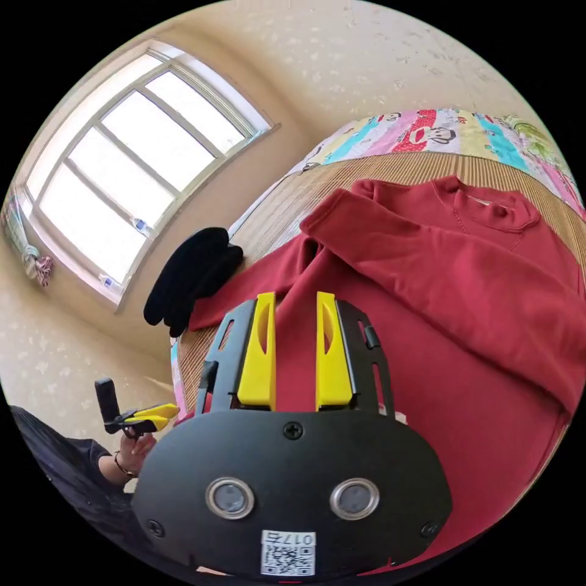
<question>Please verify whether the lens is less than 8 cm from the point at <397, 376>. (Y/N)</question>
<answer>N.</answer>
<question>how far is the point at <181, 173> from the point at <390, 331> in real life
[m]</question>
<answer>The distance is about 1.835 m.</answer>
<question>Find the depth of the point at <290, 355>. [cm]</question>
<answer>It's about 23.7 cm away.</answer>
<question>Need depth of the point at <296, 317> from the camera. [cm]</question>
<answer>I'd estimate 25.1 cm.</answer>
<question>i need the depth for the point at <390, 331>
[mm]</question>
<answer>It's about 178 mm away.</answer>
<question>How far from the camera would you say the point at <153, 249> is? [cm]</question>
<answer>Looks like 105.8 cm.</answer>
